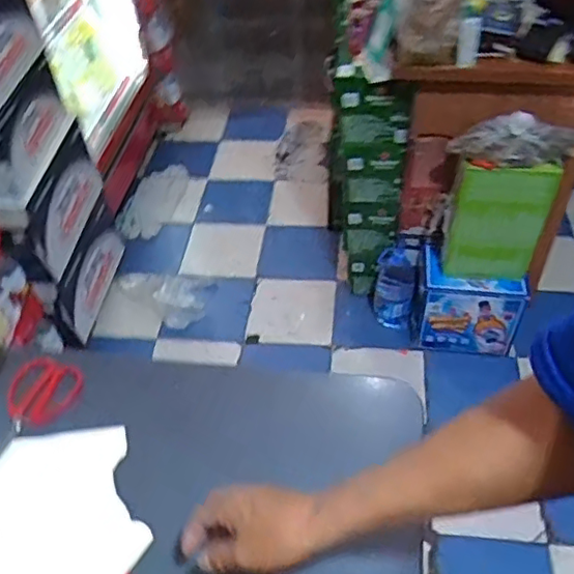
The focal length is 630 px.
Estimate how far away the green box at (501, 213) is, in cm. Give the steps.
Edges: (450, 196), (556, 196)
Real size ≈ 24.4 cm
Apparent size = 556 − 450 = 106 px
Distance from the camera = focal length × real size ÷ apparent size = 630 × 24.4 ÷ 106 = 145.0 cm
